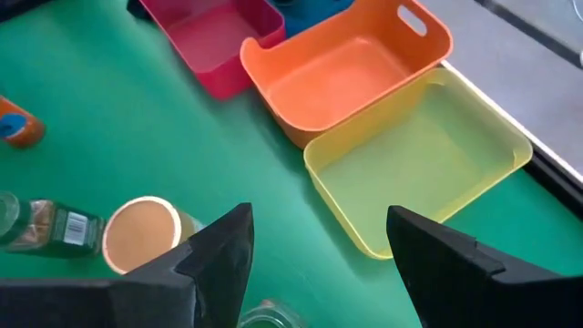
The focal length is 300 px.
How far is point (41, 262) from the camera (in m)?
0.32
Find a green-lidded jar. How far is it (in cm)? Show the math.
Pixel: (47, 229)
Edges: (43, 255), (53, 201)
Size in pixels = sqrt((53 - 43)^2 + (255 - 201)^2) = 55 px
Real size ≈ 5.0 cm
Depth = focal length * real size / size in pixels = 300 * 5.0 / 55 = 27.3 cm
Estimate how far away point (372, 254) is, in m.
0.25
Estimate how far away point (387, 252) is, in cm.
25.6
